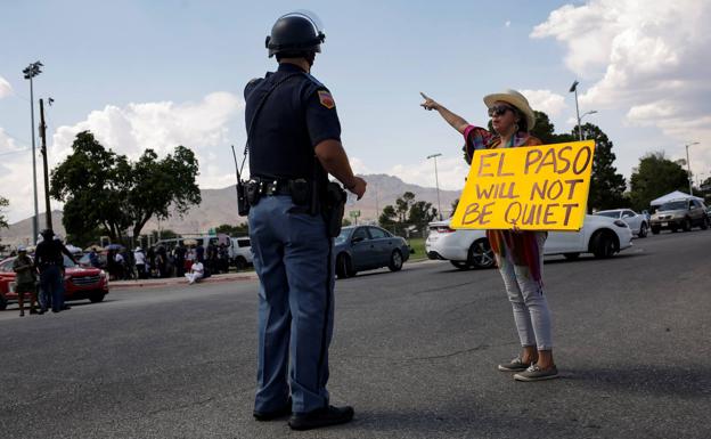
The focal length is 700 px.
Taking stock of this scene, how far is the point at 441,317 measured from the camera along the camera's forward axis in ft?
27.0

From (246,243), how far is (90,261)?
10.00 meters

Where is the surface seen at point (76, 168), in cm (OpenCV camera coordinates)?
(-2192, -403, 5538)

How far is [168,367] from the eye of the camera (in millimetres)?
5758

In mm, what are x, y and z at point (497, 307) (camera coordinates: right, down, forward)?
(1779, 1101, 8828)

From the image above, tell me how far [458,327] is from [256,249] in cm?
387

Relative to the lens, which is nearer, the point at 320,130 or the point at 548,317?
the point at 320,130

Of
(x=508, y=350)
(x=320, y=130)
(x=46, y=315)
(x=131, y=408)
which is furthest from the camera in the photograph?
(x=46, y=315)

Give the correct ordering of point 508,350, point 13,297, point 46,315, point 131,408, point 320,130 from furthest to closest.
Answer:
point 13,297 > point 46,315 > point 508,350 > point 131,408 > point 320,130

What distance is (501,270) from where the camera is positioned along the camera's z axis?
483 cm

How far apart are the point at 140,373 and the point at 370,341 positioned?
2.12m

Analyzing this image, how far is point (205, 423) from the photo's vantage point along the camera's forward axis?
12.7 feet

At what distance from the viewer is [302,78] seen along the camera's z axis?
378 centimetres

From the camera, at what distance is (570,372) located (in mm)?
4730

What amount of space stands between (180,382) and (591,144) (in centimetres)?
333

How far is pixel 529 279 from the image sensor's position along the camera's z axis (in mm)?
4625

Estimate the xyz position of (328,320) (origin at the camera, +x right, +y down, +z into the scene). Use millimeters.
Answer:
(-144, 546, 3791)

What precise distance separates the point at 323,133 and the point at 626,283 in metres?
8.65

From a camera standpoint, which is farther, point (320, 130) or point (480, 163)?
point (480, 163)

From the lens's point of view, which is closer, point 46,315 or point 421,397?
point 421,397

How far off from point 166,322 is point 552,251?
35.4ft

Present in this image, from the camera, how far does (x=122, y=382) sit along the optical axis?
17.2 ft

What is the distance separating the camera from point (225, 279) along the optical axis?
26.0 meters
